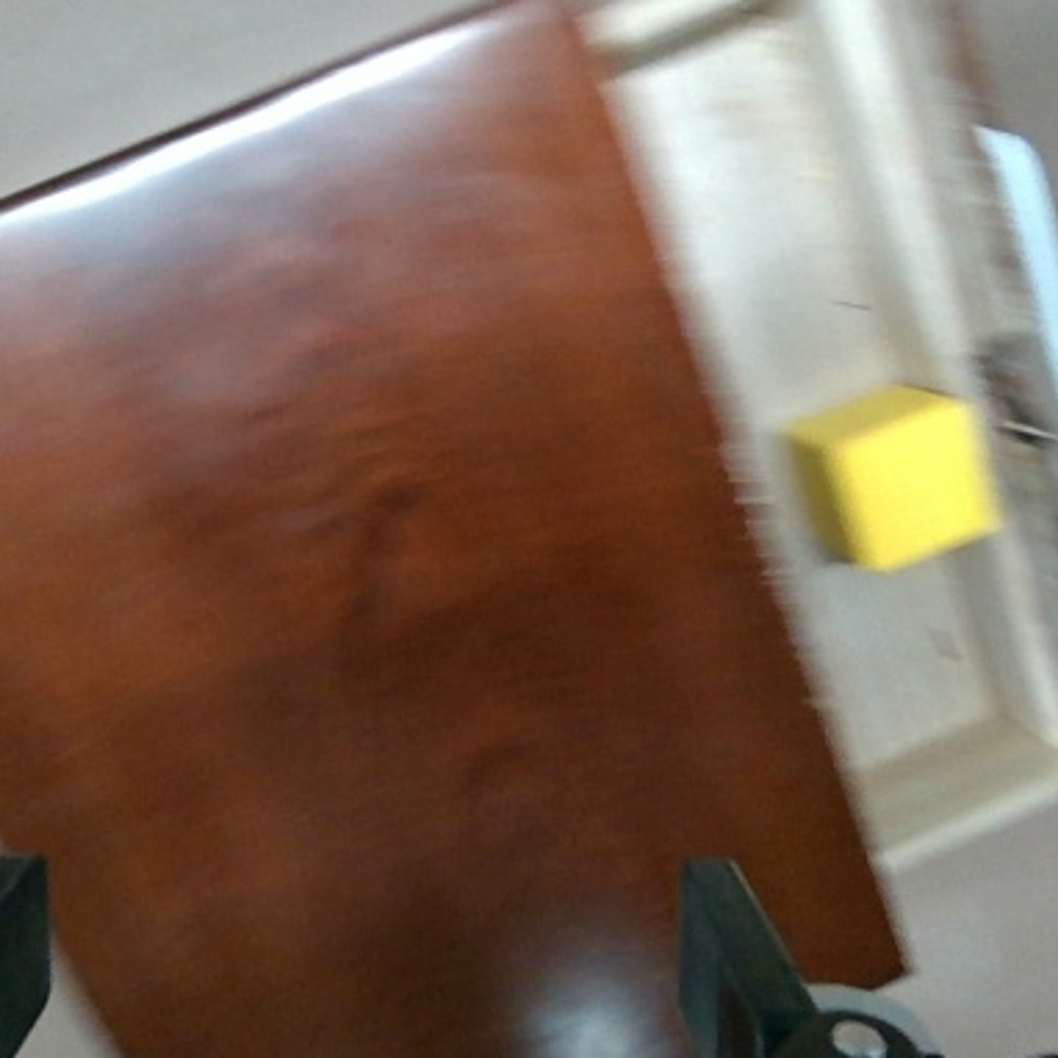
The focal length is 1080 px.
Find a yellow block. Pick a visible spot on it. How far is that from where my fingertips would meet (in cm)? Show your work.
Where the fingertips would meet: pixel (364, 883), depth ≈ 16.4 cm
Yellow block: pixel (895, 463), depth ≈ 37.8 cm
Forward = object depth − fingertip depth = 37.8 − 16.4 = 21.4 cm
Right of the fingertips ≈ 17.4 cm
Down from the fingertips ≈ -6.7 cm
Straight-line distance = √(forward² + right² + down²) = √(21.4² + 17.4² + (-6.7)²) = 28.4 cm
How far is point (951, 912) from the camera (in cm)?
60.4
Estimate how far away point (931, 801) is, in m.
0.413
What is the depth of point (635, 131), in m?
0.296
